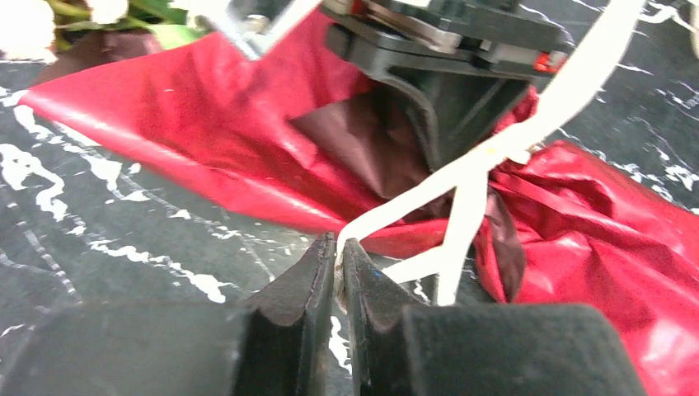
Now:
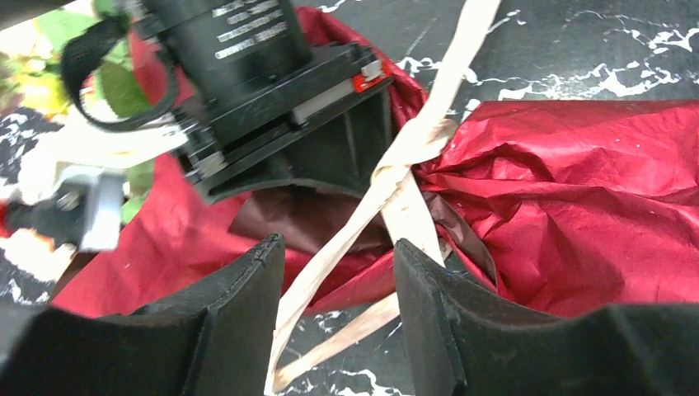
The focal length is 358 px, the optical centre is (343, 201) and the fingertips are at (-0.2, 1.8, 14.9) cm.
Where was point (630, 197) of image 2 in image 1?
[683, 261]
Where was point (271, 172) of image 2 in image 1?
[421, 88]
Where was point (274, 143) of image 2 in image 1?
[455, 63]
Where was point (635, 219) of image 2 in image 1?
[674, 279]
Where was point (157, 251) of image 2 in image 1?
[201, 95]
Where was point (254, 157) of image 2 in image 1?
[435, 64]
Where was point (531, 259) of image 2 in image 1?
[551, 278]
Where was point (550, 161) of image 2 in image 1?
[620, 210]
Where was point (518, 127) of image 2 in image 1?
[602, 173]
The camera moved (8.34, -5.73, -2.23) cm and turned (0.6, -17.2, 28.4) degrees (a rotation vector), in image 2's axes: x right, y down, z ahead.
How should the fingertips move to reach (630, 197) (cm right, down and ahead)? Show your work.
Match in image 1: (683, 261)
Lens distortion: small
Corrected for the turn = (683, 261) rotated by (-0.6, 17.2, -28.4) degrees = (957, 10)
Disparity in x = 957 - 630 = 327 px
Pixels from centre = 957 - 343 = 614 px
Depth = (focal length * move right - pixels from centre * move ahead) / disparity = (358 * 8.34 - 614 * (-2.23)) / 327 = (2985.72 - (-1369.22)) / 327 = 4354.94 / 327 = 13.3 cm
Right of the camera: about 10.9 cm
Down from the camera: about -0.1 cm
From the fingertips = (right, down, depth) - fingertips = (10.9, -0.1, 13.3) - (-0.2, 1.8, 14.9) = (11.1, -1.9, -1.6) cm
Between the fingers? no
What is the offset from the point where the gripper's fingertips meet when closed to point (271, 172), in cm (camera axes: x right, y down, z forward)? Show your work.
Match in image 1: (421, 88)
Lens distortion: small
Corrected for the turn = (421, 88) rotated by (-0.6, 17.2, -28.4) degrees = (468, 29)
Disparity in x = 468 - 271 = 197 px
Pixels from centre = 468 - 343 = 125 px
Depth = (focal length * move right - pixels from centre * move ahead) / disparity = (358 * 8.34 - 125 * (-2.23)) / 197 = (2985.72 - (-278.75)) / 197 = 3264.47 / 197 = 16.6 cm
Right of the camera = (x - centre x) * depth / focal length = (271 - 343) * 16.6 / 358 = -3.3 cm
Down from the camera = (y - centre y) * depth / focal length = (172 - 201) * 16.6 / 358 = -1.3 cm
From the fingertips = (right, down, depth) - fingertips = (-3.3, -1.3, 16.6) - (-0.2, 1.8, 14.9) = (-3.1, -3.1, 1.7) cm
Between the fingers? no
